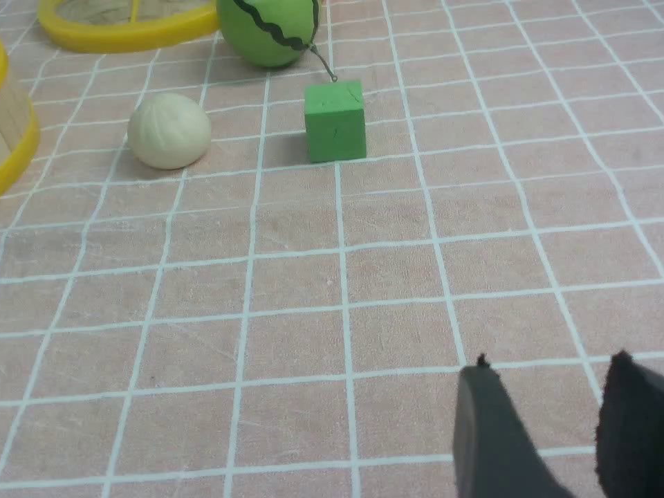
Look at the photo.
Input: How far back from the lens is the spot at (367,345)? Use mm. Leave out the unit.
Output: 280
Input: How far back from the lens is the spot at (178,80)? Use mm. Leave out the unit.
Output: 491
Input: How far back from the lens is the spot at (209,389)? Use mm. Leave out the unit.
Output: 272
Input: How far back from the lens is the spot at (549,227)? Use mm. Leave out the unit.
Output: 323
